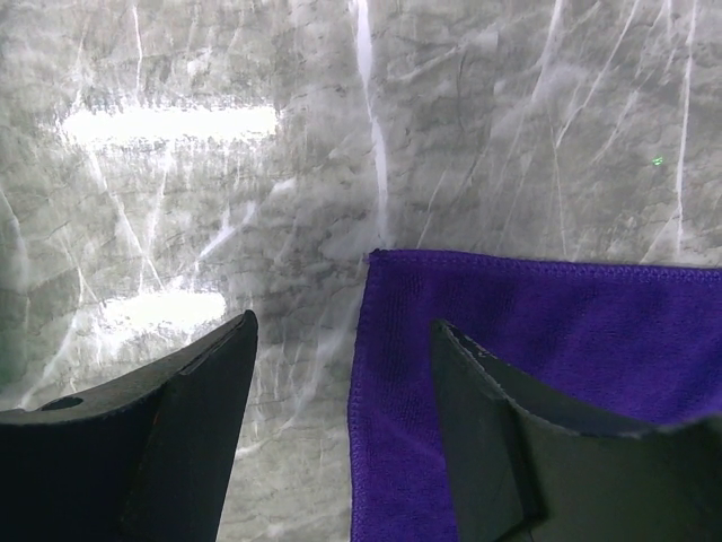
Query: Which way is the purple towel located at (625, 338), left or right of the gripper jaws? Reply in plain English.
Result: For alignment with the purple towel, the direction of travel is right.
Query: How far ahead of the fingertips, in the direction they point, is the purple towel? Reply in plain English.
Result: The along-axis distance from the fingertips to the purple towel works out to 1.1 cm.
